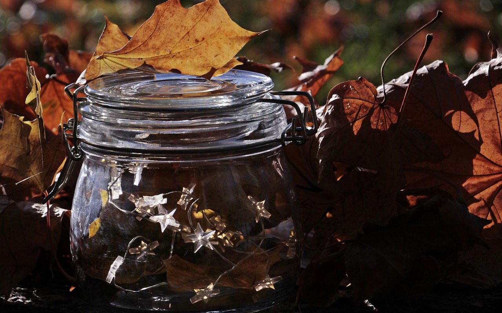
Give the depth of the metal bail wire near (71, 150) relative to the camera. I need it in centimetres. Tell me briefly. It's roughly 46.7 centimetres from the lens.
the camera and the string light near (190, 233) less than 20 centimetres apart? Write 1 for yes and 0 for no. 0
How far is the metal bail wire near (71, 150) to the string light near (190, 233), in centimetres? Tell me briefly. 8.8 centimetres or so.
